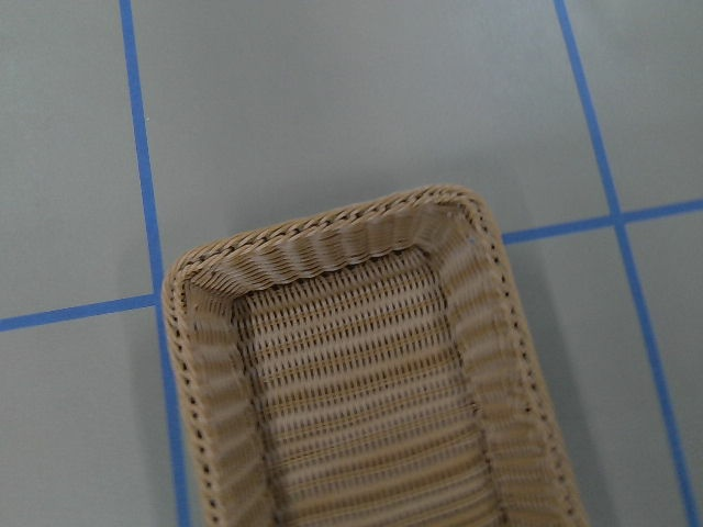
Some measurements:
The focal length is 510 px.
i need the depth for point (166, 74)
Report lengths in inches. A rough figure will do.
approximately 18 in
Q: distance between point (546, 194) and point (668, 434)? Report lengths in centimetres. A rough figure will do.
approximately 23 cm
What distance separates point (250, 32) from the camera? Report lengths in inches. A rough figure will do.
approximately 18 in
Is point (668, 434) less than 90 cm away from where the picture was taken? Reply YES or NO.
YES
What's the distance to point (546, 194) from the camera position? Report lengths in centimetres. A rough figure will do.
approximately 46 cm
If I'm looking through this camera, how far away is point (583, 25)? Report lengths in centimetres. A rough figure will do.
approximately 49 cm
